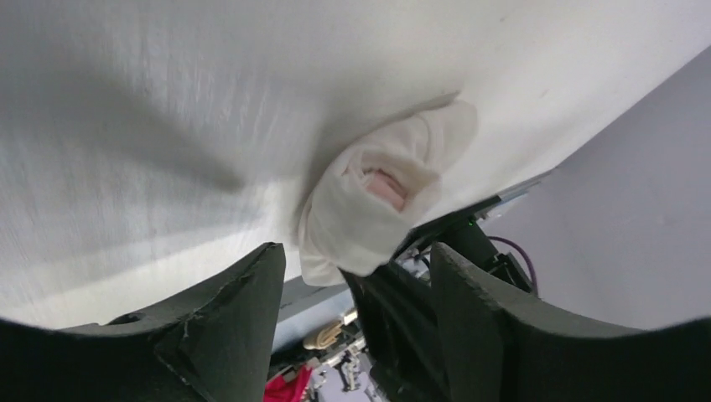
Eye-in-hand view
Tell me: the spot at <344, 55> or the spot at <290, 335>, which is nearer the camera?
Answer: the spot at <344, 55>
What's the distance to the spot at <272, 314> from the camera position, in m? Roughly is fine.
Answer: approx. 0.13 meters
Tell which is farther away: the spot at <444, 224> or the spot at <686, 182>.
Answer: the spot at <686, 182>
